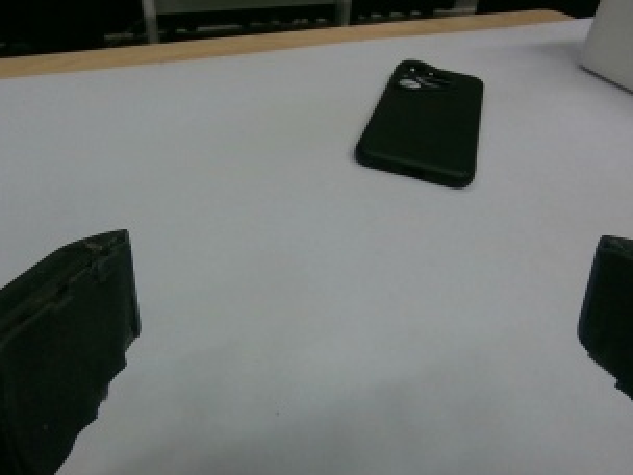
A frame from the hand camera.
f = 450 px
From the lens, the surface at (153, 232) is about 23.3 centimetres away.
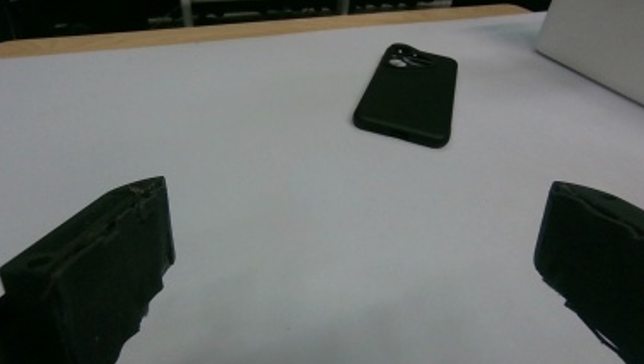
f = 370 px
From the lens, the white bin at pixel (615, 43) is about 37.7 centimetres away.
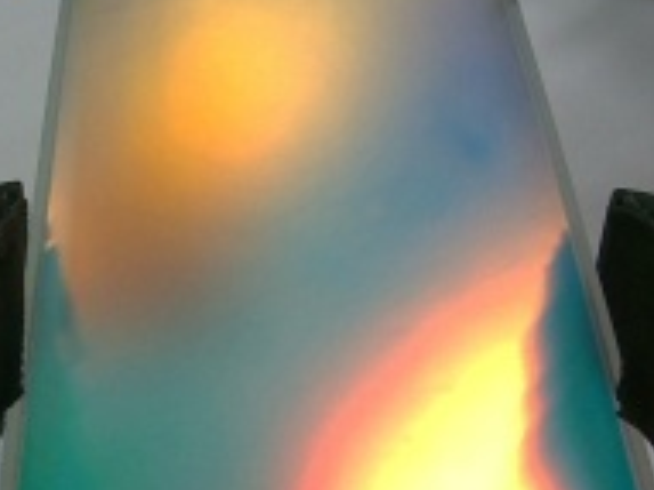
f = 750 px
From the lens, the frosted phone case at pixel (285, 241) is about 9.2 centimetres away.
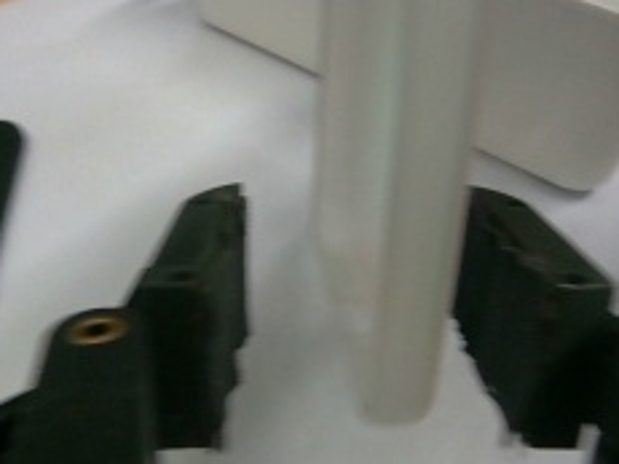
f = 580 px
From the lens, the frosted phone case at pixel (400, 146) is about 7.0 centimetres away.
